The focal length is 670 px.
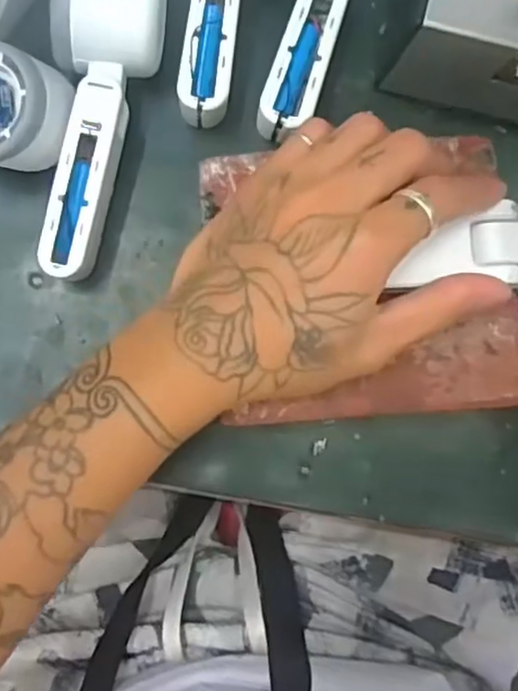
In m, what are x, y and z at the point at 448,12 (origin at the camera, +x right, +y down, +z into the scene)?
(0.084, -0.148, 0.290)

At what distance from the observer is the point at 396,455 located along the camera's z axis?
0.366m

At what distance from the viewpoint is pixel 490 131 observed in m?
0.371

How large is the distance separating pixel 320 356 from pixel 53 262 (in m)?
0.137

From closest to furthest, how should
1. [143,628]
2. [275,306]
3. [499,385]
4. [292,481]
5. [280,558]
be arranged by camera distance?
[275,306] < [499,385] < [292,481] < [143,628] < [280,558]

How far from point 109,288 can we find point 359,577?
301 mm

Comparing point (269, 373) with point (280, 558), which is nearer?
point (269, 373)

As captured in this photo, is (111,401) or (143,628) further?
(143,628)

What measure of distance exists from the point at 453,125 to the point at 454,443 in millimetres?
171

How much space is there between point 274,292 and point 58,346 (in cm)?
14.6

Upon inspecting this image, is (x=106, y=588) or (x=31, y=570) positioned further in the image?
(x=106, y=588)

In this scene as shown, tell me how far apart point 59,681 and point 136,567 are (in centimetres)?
8.6

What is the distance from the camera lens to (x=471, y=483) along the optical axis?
37.0 centimetres

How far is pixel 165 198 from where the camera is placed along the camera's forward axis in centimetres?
35.8

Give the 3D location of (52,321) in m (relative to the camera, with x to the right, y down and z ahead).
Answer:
(-0.112, -0.013, 0.351)

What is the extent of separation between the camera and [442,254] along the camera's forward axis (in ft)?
1.003

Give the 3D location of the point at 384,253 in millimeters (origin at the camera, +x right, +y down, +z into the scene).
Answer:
(47, -36, 258)

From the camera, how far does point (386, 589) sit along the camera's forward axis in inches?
20.35

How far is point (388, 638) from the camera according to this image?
0.505 m

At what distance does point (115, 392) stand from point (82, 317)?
0.090 meters

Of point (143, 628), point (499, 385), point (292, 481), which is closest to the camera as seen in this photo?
point (499, 385)

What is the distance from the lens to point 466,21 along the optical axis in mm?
292

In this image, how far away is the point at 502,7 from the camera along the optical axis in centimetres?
29.3
